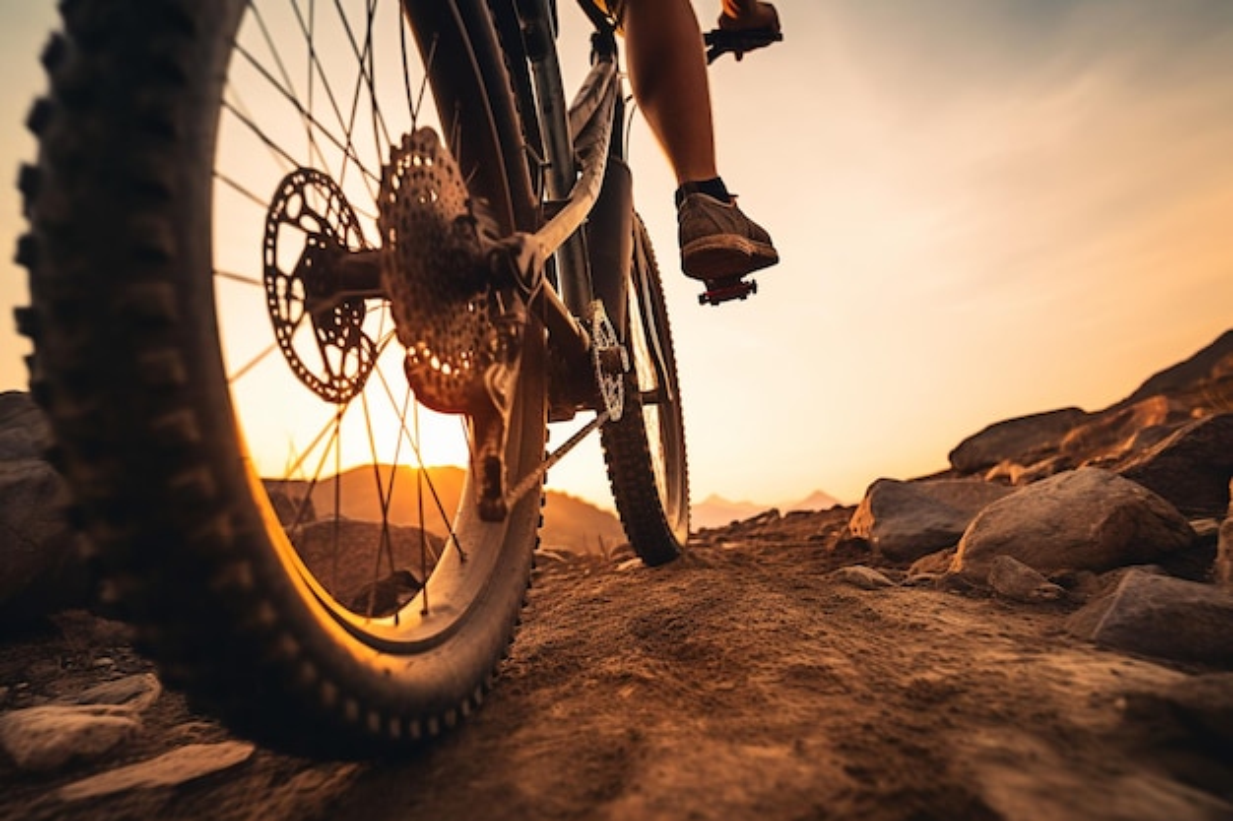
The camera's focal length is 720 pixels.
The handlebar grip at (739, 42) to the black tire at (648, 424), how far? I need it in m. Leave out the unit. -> 0.7
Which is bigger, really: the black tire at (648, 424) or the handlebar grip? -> black tire
